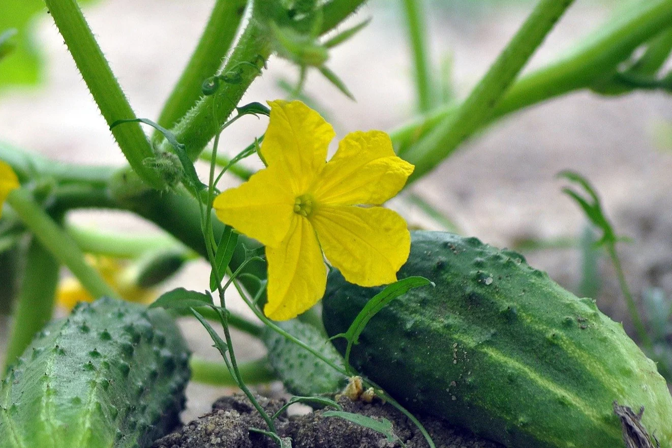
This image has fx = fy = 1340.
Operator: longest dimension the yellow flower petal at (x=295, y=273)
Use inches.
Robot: Looks like 0.9 in.
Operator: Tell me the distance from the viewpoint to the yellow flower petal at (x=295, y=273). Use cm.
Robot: Estimated at 28.5 cm.
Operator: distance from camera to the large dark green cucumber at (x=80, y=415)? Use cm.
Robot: It's about 27.3 cm away.
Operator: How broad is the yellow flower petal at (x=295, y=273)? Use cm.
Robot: Around 1.2 cm across.
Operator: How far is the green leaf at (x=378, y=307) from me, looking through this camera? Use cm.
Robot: Looks like 29.0 cm.
